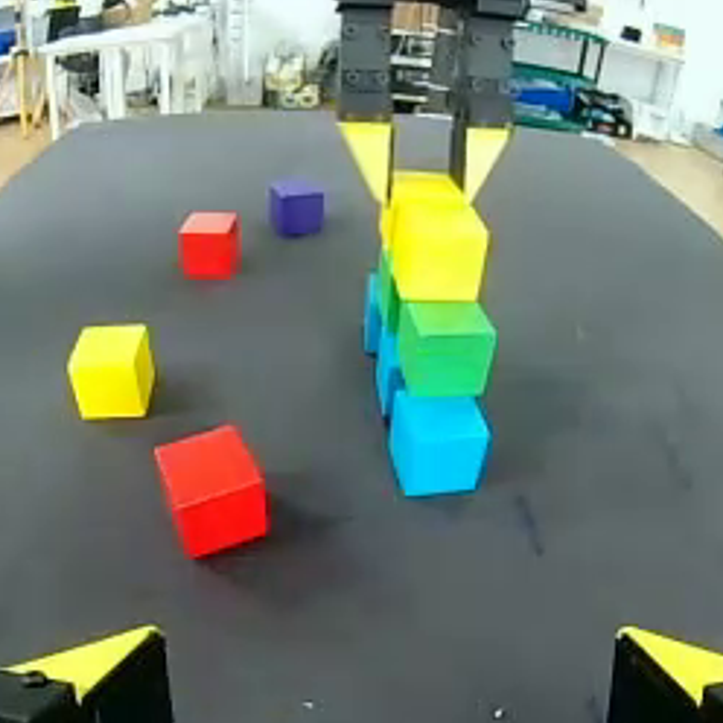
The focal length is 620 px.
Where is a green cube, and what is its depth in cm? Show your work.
Position in the image: (447, 339)
Opposite edges: (446, 304), (446, 395)
Apparent span = 395 − 304 = 91 px
Real span ≈ 3.4 cm
Distance = focal length × real span / apparent span = 620 × 3.4 / 91 = 23.2 cm
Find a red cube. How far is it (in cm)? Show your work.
Position in the image: (208, 470)
Opposite edges: (196, 434), (232, 542)
Apparent span = √((232 − 196)² + (542 − 434)²) = 114 px
Real span ≈ 3.9 cm
Distance = focal length × real span / apparent span = 620 × 3.9 / 114 = 21.2 cm
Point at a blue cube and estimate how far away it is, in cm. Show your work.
Position in the image: (435, 441)
Opposite edges: (431, 494), (444, 401)
Apparent span = √((444 − 431)² + (494 − 401)²) = 94 px
Real span ≈ 3.6 cm
Distance = focal length × real span / apparent span = 620 × 3.6 / 94 = 23.7 cm
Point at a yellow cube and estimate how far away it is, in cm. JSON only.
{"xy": [112, 362], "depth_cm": 23.3}
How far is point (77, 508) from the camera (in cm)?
21.1
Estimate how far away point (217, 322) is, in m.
0.314
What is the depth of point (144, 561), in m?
0.199
